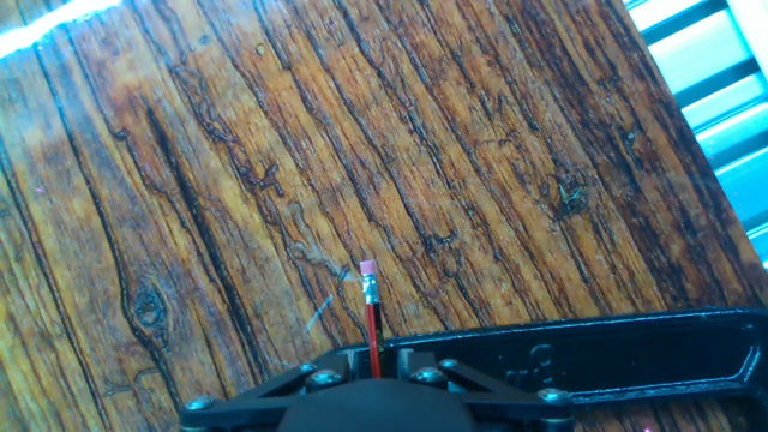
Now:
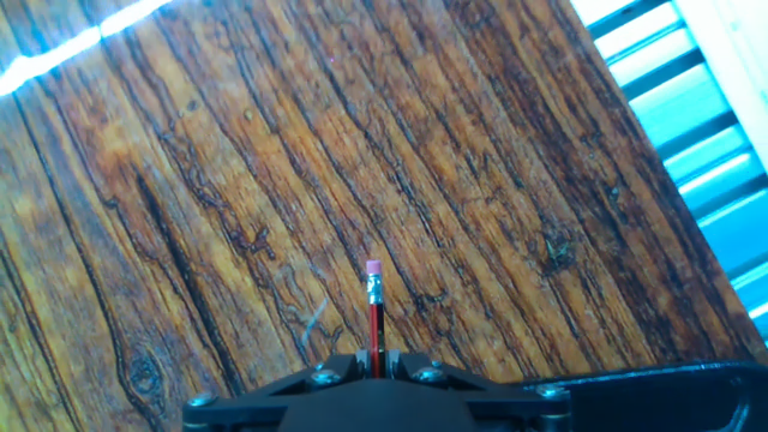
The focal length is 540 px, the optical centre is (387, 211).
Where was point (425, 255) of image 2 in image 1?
[435, 196]
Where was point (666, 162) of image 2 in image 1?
[685, 109]
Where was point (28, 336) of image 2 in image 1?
[33, 266]
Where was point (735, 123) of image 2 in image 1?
[756, 71]
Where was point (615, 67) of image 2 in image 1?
[634, 11]
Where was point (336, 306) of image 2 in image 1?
[344, 245]
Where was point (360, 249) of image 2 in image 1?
[370, 188]
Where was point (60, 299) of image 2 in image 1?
[67, 230]
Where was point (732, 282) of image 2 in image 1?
[749, 232]
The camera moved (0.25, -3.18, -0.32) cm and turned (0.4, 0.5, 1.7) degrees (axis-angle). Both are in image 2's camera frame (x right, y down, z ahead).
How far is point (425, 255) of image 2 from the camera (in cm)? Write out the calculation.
Same point in image 1: (435, 196)
Lens distortion: small
Corrected for the turn = (435, 196) rotated by (-0.4, -0.5, -1.7) degrees = (430, 198)
Shift in y = 198 - 255 = -57 px
Pixels from centre = 198 - 211 = -13 px
Depth = (focal length * move down - pixels from centre * move ahead) / shift = (540 * (-3.18) - (-13) * (-0.32)) / (-57) = (-1717.2 - 4.16) / (-57) = -1721.36 / (-57) = 30.2 cm
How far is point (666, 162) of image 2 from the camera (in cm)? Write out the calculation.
Same point in image 1: (685, 109)
Lens distortion: small
Corrected for the turn = (685, 109) rotated by (-0.4, -0.5, -1.7) degrees = (675, 105)
Shift in y = 105 - 162 = -57 px
Pixels from centre = 105 - 211 = -106 px
Depth = (focal length * move down - pixels from centre * move ahead) / shift = (540 * (-3.18) - (-106) * (-0.32)) / (-57) = (-1717.2 - 33.92) / (-57) = -1751.12 / (-57) = 30.7 cm
